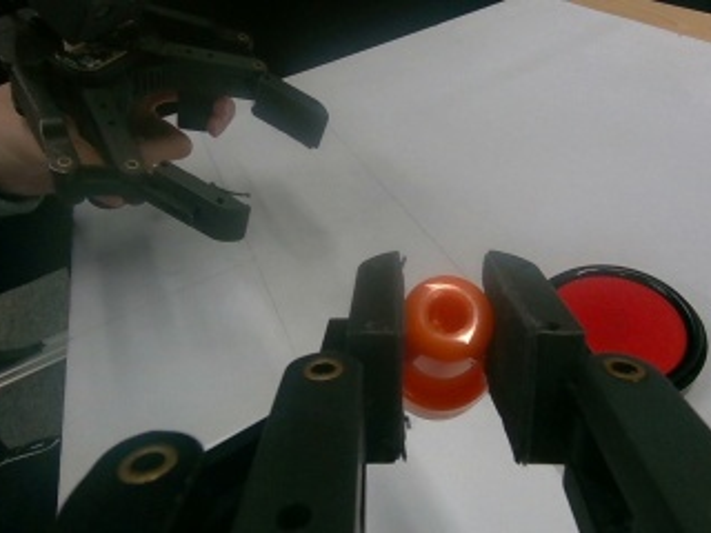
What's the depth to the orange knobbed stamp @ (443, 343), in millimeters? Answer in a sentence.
The distance from the camera to the orange knobbed stamp @ (443, 343) is 91mm.
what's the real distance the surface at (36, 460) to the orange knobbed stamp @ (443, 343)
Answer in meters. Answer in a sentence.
A string stretched from the surface at (36, 460) to the orange knobbed stamp @ (443, 343) would measure 0.394m.
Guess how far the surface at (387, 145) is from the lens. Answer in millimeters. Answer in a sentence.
In camera coordinates, the surface at (387, 145) has a depth of 348mm.
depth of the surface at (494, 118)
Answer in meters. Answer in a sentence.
The camera is separated from the surface at (494, 118) by 0.341m.
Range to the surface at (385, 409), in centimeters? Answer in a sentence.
From where the picture was taken, the surface at (385, 409) is about 7.7cm away.
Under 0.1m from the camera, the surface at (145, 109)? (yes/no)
No.
